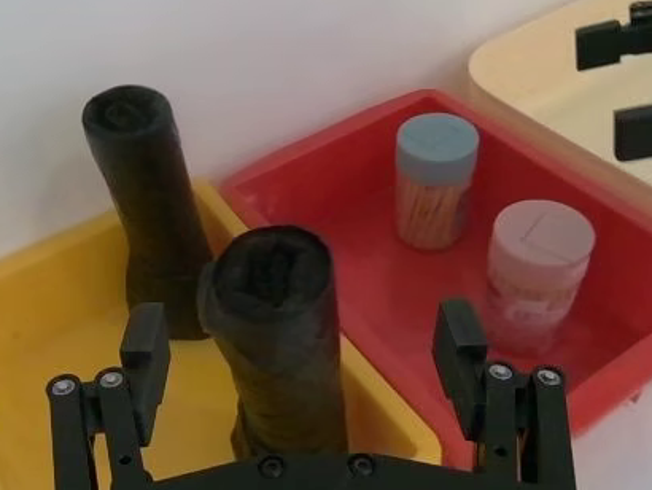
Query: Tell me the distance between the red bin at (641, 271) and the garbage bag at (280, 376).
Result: About 0.239 m.
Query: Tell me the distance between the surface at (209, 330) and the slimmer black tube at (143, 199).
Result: About 0.124 m.
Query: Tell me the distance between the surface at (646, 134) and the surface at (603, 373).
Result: About 0.116 m.
